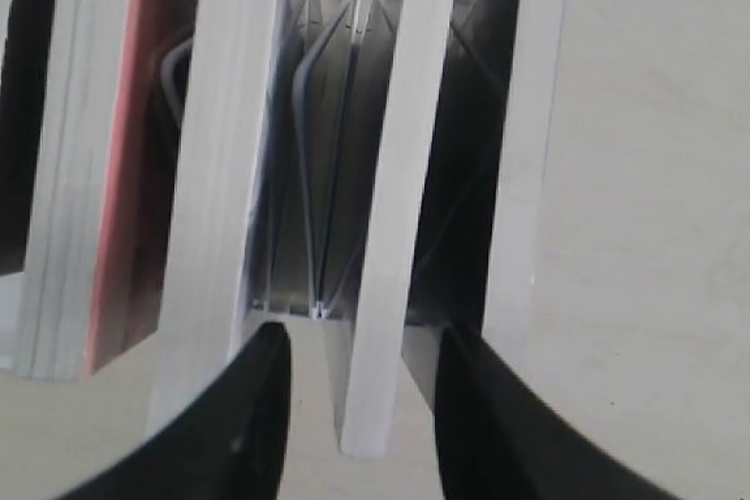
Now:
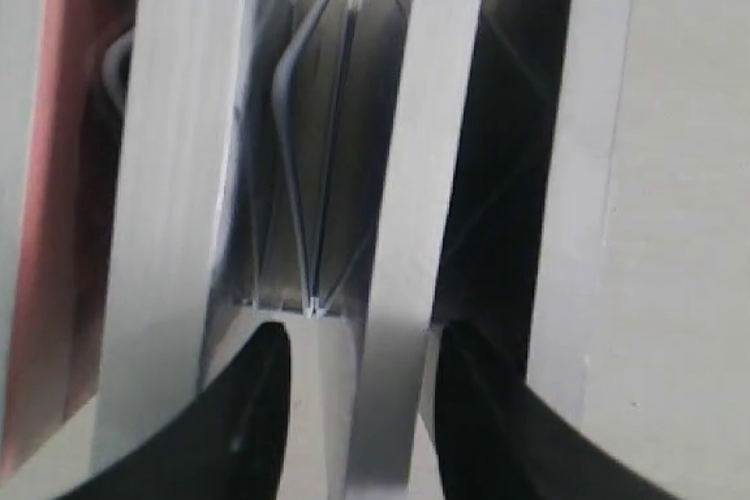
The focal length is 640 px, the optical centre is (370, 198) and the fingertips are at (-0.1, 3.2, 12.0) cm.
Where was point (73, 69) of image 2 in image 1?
[142, 66]
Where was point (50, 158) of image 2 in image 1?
[125, 138]
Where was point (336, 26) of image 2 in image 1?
[341, 57]
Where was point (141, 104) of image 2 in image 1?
[198, 87]
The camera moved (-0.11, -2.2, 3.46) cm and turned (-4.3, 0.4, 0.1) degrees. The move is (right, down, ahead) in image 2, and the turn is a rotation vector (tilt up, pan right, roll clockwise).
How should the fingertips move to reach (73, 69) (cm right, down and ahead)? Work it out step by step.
Same point in image 1: (142, 66)
Lens distortion: small
With the camera's turn undone = (142, 66) rotated by (4.3, -0.4, -0.1) degrees = (132, 15)
Shift in x = 132 - 73 = 59 px
Pixels from centre = 132 - 370 = -238 px
Depth = (focal length × move right - pixels from centre × move ahead) / shift = (640 × (-0.11) - (-238) × 3.46) / 59 = (-70.4 - (-823.48)) / 59 = 753.08 / 59 = 12.8 cm
Right of the camera = (x - centre x) × depth / focal length = (73 - 370) × 12.8 / 640 = -5.9 cm
Down from the camera = (y - centre y) × depth / focal length = (69 - 198) × 12.8 / 640 = -2.6 cm
From the fingertips = (right, down, depth) - fingertips = (-5.9, -2.6, 12.8) - (-0.1, 3.2, 12.0) = (-5.8, -5.8, 0.8) cm
Between the fingers? no
